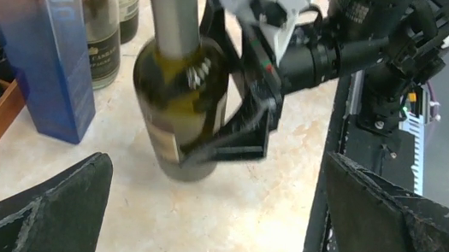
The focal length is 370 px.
What is the depth gap between the gripper fingertips and the green wine bottle @ (180, 93), along the approach direction only in cm? Round it. Just the number.
10
I need to center on the green wine bottle @ (180, 93). Shift left or right?
left
